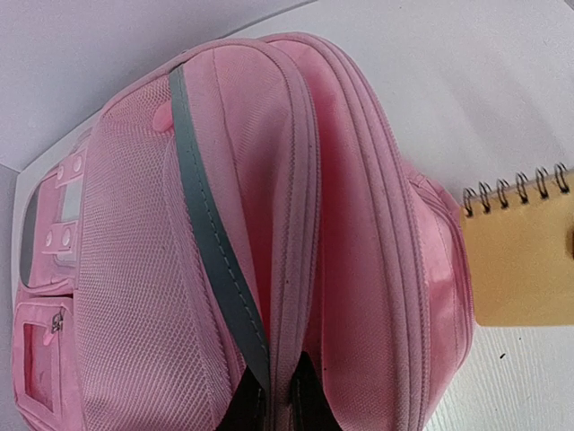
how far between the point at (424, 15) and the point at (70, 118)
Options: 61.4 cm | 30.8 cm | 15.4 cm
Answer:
61.4 cm
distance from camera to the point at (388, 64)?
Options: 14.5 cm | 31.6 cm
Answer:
31.6 cm
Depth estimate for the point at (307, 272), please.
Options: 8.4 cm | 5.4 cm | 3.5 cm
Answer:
8.4 cm
